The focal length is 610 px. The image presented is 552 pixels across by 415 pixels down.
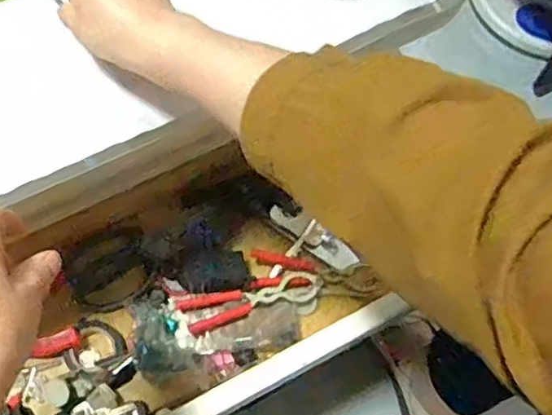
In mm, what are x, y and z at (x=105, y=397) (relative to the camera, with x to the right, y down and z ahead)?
(-183, 203, 609)

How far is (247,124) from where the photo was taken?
14.53 inches

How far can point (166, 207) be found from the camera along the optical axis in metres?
0.70

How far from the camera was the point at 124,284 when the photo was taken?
0.67 metres

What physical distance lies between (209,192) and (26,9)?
295 millimetres

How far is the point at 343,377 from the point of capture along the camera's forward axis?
83.8 centimetres

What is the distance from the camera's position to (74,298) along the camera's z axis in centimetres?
65.1

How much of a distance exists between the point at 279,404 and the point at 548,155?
60.0 cm

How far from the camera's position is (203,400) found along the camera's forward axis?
20.72 inches

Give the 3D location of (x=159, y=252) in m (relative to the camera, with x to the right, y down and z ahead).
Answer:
(-0.139, 0.054, 0.694)

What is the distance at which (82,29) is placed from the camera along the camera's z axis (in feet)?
1.42

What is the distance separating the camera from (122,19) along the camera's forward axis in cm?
40.0

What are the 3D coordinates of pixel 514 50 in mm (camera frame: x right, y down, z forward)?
(393, -262, 1170)

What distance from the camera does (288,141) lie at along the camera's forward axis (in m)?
0.35
